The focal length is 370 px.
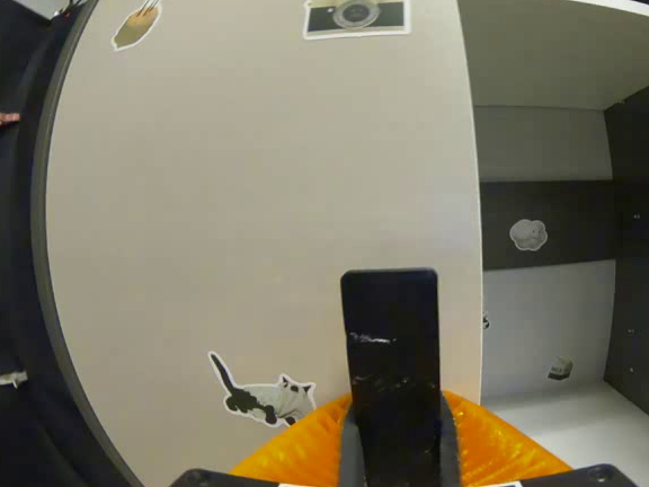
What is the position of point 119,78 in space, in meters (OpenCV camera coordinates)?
(-0.132, -0.109, 0.175)

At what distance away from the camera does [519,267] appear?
0.409 meters

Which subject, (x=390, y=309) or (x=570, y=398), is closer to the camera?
(x=390, y=309)

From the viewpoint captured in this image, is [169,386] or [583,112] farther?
[583,112]

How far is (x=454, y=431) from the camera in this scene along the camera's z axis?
10.0 centimetres

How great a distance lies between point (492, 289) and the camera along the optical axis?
1.384 feet

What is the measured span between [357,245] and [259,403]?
0.346ft

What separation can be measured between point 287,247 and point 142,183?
91 mm

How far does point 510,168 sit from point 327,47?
34.7 centimetres

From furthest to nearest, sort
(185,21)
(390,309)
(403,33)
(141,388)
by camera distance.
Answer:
(141,388) → (185,21) → (403,33) → (390,309)

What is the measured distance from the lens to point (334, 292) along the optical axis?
15.3 cm

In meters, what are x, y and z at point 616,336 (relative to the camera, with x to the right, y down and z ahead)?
(0.389, 0.156, 0.358)

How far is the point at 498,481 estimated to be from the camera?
0.216 feet

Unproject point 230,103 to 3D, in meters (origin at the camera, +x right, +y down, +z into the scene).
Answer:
(-0.048, -0.075, 0.158)

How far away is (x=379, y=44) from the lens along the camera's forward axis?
0.141 meters

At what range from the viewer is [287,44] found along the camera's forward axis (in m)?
0.151

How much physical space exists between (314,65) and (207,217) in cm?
9.3

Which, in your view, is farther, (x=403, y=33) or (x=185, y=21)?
(x=185, y=21)

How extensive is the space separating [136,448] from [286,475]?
0.201 meters

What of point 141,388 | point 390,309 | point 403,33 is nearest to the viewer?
point 390,309

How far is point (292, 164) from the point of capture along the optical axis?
15.3 cm

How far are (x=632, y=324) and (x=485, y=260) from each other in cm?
22.6

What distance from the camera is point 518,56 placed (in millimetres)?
243
